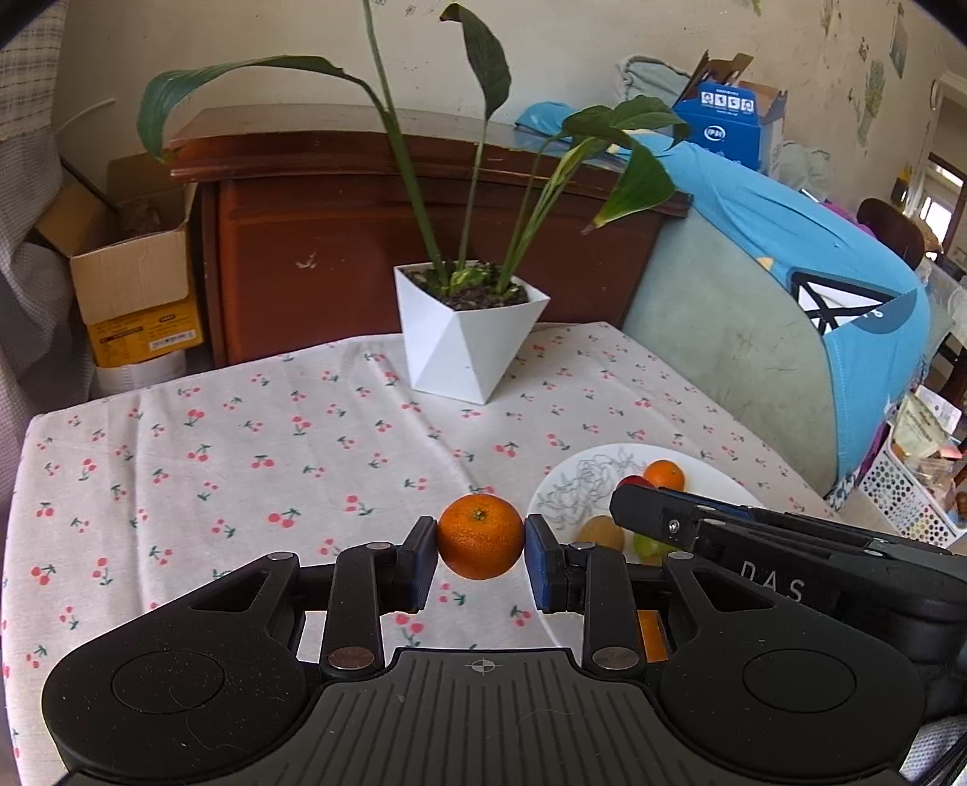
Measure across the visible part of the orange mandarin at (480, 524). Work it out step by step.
Actual span: about 2.9 cm
Opposite edges: (480, 493), (480, 580)
Span in pixels = 580 - 493 = 87 px
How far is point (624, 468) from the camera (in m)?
0.296
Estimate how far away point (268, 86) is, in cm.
45.6
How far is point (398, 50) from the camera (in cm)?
50.4
